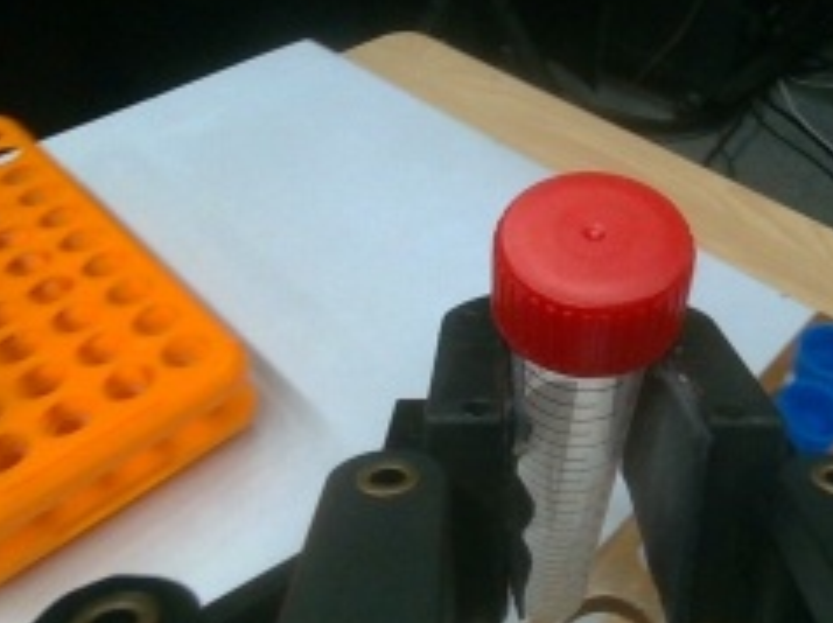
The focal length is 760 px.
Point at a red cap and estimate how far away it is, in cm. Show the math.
Position in the image: (593, 250)
Opposite edges: (586, 376), (598, 174)
Size in pixels = sqrt((598 - 586)^2 + (376 - 174)^2) = 202 px
Physical size: about 2.1 cm
Distance from the camera = focal length * physical size / size in pixels = 760 * 2.1 / 202 = 7.9 cm
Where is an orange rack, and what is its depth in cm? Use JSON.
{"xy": [71, 369], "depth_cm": 27.3}
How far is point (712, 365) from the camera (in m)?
0.083
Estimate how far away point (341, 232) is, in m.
0.410
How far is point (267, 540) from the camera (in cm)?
28.1
